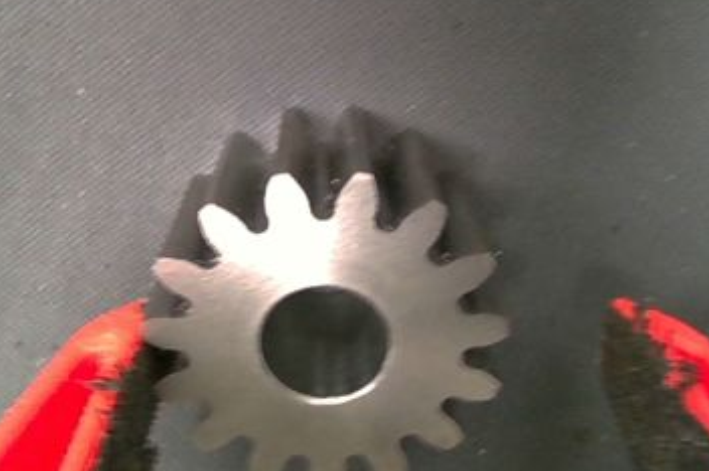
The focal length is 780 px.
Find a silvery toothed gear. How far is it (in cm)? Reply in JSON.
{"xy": [321, 329], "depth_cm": 10.1}
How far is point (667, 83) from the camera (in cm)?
10.3
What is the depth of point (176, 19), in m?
0.101
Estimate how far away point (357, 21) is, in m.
0.101
